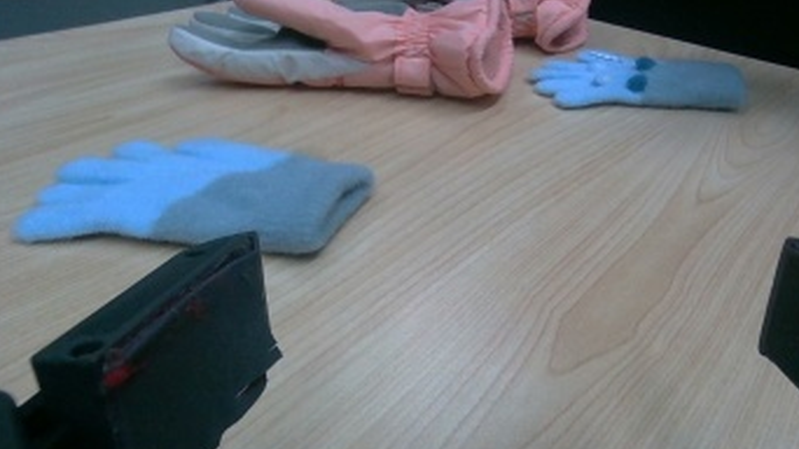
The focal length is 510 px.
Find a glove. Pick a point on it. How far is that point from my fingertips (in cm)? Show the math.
Where the fingertips would meet: pixel (510, 270), depth ≈ 11.4 cm
Glove: pixel (206, 190), depth ≈ 20.8 cm
Forward = object depth − fingertip depth = 20.8 − 11.4 = 9.4 cm
Right of the fingertips ≈ -11.7 cm
Down from the fingertips ≈ -2.6 cm
Straight-line distance = √(forward² + right² + down²) = √(9.4² + (-11.7)² + (-2.6)²) = 15.2 cm
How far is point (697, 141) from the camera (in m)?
0.287
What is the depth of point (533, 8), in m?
0.381
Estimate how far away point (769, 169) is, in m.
0.266
